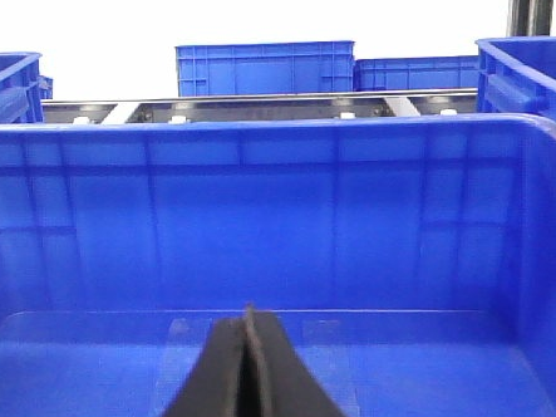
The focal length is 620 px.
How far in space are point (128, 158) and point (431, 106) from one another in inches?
31.17

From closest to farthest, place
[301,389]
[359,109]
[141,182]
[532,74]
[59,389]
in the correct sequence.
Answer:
[301,389], [59,389], [141,182], [532,74], [359,109]

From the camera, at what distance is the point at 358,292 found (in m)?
0.501

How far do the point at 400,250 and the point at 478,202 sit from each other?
0.067m

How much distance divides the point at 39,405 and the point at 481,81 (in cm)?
58.2

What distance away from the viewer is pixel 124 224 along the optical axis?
47.5 centimetres

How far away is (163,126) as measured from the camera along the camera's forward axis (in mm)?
448

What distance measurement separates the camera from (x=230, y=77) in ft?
4.938

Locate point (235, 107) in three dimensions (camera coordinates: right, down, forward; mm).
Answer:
(-79, -187, 1133)

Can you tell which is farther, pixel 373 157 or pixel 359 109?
pixel 359 109

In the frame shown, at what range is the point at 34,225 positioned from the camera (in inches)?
18.71

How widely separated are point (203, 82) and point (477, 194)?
1128 millimetres

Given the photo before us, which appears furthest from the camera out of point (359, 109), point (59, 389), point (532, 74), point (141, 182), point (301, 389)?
point (359, 109)

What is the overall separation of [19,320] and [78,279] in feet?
0.195

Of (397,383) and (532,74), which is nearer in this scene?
(397,383)

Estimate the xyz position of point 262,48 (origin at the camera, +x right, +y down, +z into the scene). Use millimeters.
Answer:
(-37, -389, 1493)

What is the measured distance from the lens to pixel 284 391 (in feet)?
0.282

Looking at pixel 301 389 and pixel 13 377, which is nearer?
pixel 301 389

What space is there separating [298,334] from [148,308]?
0.411 ft

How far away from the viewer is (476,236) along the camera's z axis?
0.483m

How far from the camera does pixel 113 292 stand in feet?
1.638

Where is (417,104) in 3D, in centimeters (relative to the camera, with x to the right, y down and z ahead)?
(24.9, -18.6, 113.0)

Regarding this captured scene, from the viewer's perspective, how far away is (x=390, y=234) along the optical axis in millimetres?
481
